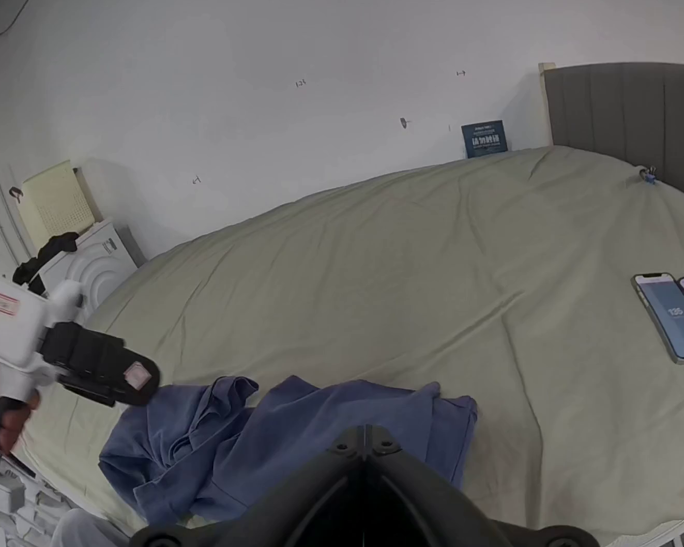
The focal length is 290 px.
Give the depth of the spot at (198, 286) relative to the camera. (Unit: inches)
Approx. 27.8 in

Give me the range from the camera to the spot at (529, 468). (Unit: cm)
Approx. 15.6 cm

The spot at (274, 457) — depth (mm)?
Approx. 210 mm

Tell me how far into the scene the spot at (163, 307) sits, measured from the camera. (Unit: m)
Approx. 0.683 m

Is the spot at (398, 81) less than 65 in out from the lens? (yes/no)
Yes

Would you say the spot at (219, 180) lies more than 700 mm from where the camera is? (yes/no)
Yes

